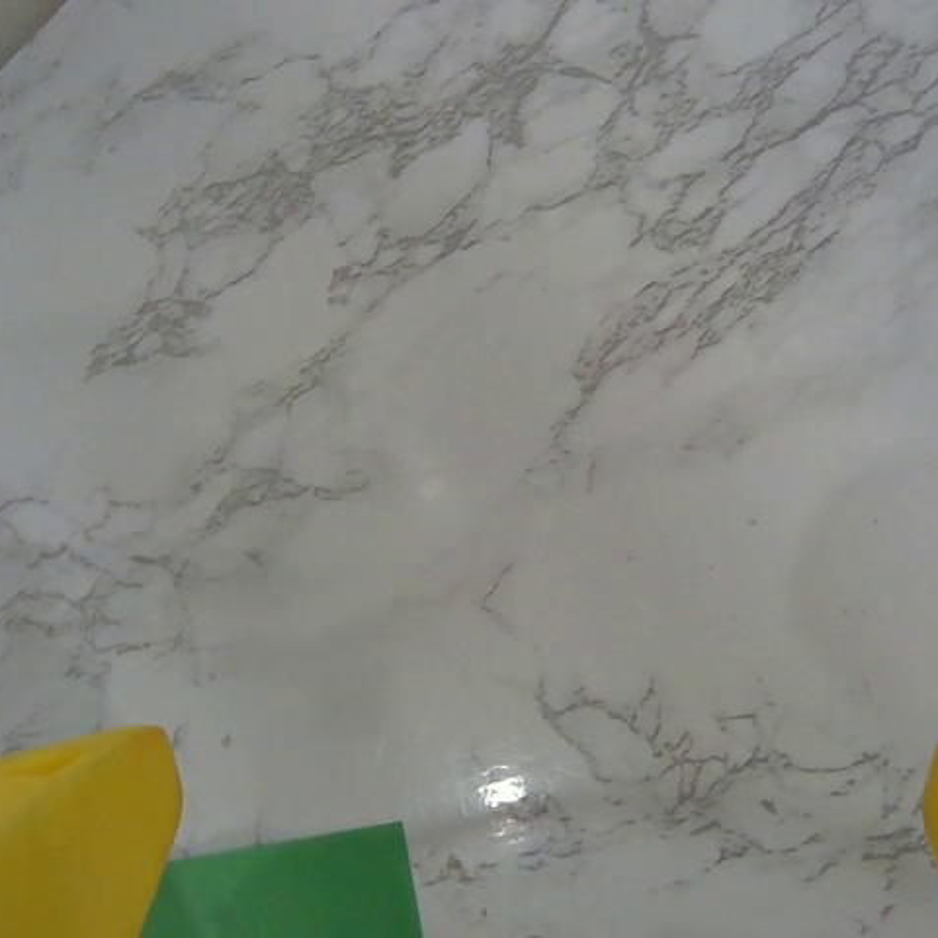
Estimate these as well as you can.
What's the straight-line gap from fingertip to the paper at (286, 886)?
[A] 0.095 m [B] 0.159 m
Answer:
B
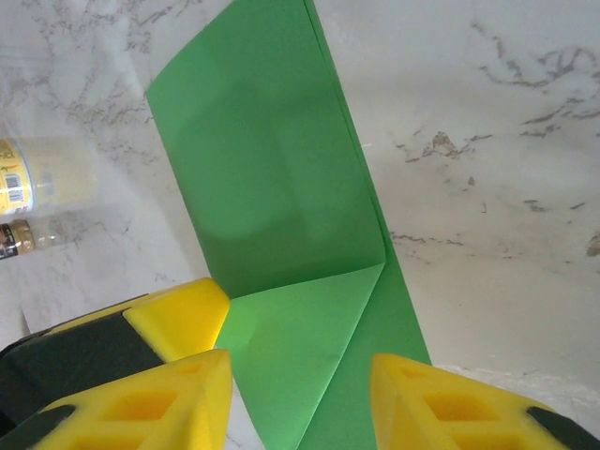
What's the straight-line gap from fingertip to the small pot at (37, 179)?
[A] 0.354 m [B] 0.701 m
Answer:
A
